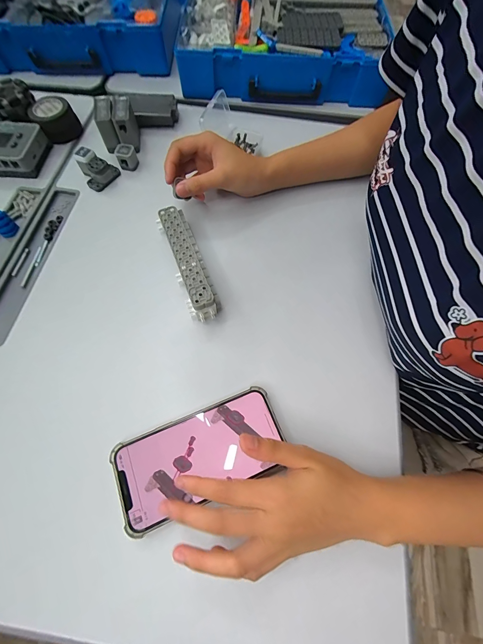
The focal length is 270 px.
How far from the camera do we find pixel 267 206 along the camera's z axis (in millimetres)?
396

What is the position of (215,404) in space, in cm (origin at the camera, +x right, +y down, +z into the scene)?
(-2.7, 8.5, 28.3)

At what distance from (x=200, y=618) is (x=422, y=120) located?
17.32 inches

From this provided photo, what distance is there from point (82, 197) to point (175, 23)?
41.5cm

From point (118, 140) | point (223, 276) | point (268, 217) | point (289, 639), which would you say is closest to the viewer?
point (289, 639)

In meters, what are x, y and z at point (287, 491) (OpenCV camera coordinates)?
(0.036, 0.134, 0.215)

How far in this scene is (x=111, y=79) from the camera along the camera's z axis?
50.0 centimetres

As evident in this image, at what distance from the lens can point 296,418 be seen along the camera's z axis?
295 mm

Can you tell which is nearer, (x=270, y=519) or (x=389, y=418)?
(x=270, y=519)

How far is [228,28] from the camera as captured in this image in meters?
0.437

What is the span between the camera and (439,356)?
205 mm

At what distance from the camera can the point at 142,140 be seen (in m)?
0.438

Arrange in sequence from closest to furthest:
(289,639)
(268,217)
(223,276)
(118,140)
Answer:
(289,639)
(223,276)
(268,217)
(118,140)

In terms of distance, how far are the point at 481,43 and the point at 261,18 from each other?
0.457m

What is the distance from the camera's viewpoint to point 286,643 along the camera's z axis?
0.224 metres

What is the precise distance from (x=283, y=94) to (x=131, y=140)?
26.9cm

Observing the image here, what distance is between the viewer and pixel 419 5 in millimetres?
246

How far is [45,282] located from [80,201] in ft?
0.433

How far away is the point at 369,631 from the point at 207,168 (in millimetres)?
510

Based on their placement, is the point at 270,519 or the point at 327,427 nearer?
the point at 270,519

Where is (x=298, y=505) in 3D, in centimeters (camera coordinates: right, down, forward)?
(4.4, 14.3, 21.2)

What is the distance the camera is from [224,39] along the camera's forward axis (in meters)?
0.440

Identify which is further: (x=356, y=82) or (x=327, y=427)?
(x=356, y=82)
